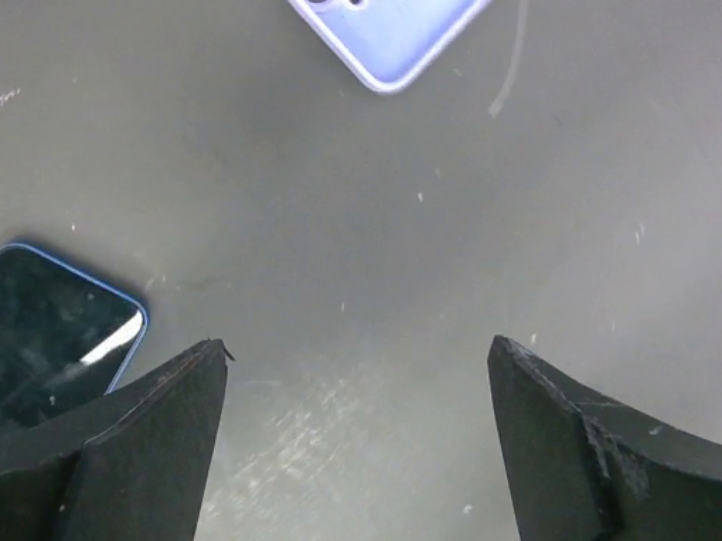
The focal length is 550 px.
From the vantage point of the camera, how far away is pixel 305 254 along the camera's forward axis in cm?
27.4

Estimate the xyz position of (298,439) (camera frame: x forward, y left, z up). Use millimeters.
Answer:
(288, 33, -89)

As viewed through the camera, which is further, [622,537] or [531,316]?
[531,316]

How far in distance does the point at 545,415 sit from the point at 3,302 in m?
0.234

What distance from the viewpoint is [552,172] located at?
0.984 ft

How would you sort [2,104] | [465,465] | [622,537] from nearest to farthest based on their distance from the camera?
[622,537], [2,104], [465,465]

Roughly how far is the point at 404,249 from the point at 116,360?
0.149m

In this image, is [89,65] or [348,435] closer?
[89,65]

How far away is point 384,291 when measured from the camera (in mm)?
287

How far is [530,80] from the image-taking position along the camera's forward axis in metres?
0.289

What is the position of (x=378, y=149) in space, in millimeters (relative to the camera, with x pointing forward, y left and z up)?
(275, -9, 60)

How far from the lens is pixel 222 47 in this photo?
0.251 m

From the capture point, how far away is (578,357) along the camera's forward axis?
12.68 inches

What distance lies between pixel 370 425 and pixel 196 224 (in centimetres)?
13.9

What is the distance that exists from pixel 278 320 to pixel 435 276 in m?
0.085

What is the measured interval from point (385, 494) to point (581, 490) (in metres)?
0.237

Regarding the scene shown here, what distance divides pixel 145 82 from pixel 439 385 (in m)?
0.211

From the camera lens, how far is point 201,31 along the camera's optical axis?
0.248 metres

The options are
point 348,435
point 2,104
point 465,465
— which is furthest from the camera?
point 465,465

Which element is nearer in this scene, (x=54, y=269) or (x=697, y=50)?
(x=54, y=269)

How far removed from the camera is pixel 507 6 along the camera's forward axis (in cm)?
28.0

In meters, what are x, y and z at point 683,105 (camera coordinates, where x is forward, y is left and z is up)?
(0.314, -0.181, 0.093)

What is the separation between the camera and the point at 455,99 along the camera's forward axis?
0.921ft
